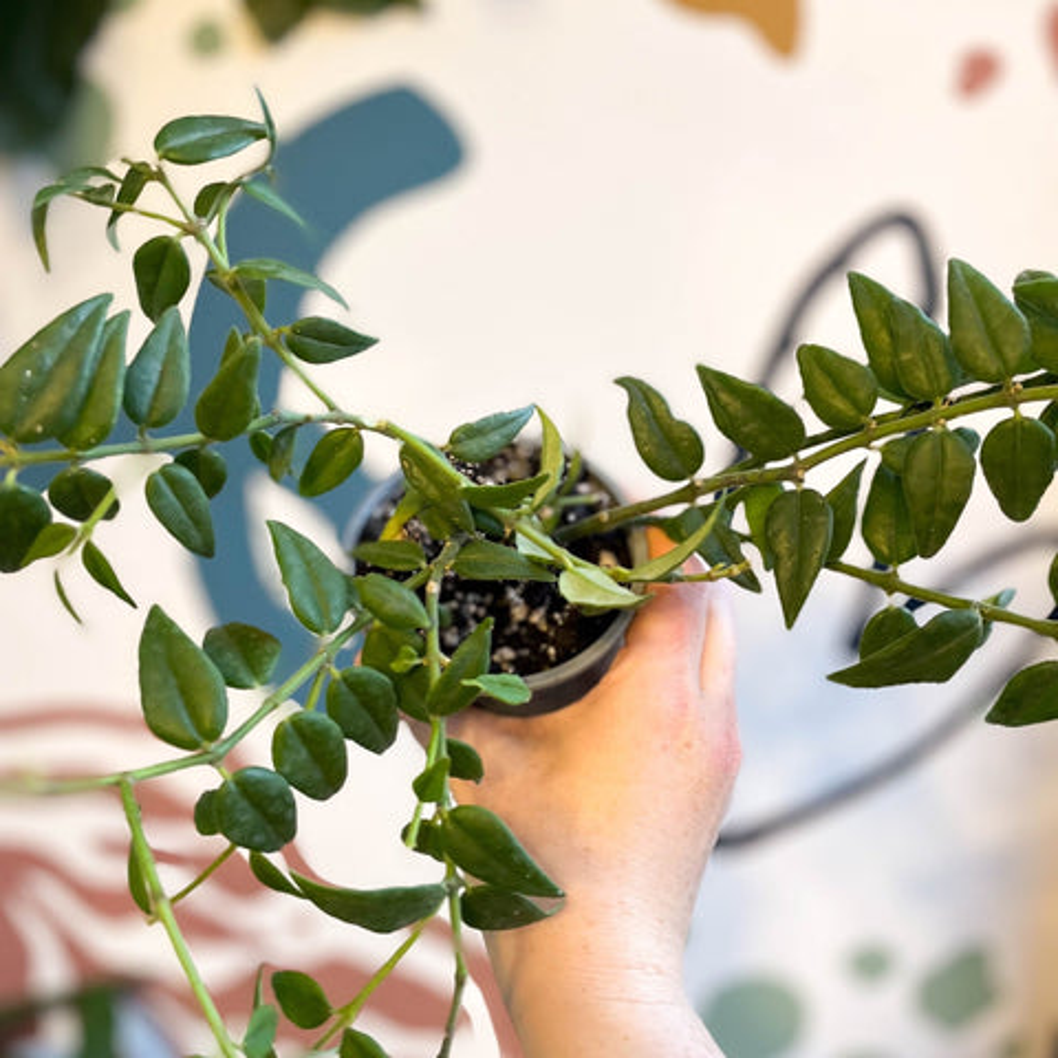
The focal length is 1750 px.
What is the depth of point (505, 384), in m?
0.89
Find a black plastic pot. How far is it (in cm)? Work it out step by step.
Position in the image: (558, 675)
Opposite edges: (366, 497), (605, 673)
Apparent size = √((605 − 366)² + (673 − 497)²) = 297 px
Actual size ≈ 11.4 cm
Distance from the camera = focal length × actual size / apparent size = 1750 × 11.4 / 297 = 67.2 cm
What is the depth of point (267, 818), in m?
0.52
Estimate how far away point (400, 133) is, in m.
0.90
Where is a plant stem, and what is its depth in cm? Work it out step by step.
Position in the image: (369, 988)
Opposite edges: (314, 1052), (430, 918)
Apparent size = √((430 − 314)² + (1052 − 918)²) = 177 px
Actual size ≈ 5.4 cm
Distance from the camera = focal length × actual size / apparent size = 1750 × 5.4 / 177 = 53.4 cm
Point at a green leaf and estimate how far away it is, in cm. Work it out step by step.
Position in the image: (375, 904)
Opposite edges: (305, 895), (437, 907)
Apparent size = √((437 − 305)² + (907 − 895)²) = 133 px
Actual size ≈ 3.9 cm
Distance from the camera = focal length × actual size / apparent size = 1750 × 3.9 / 133 = 51.3 cm
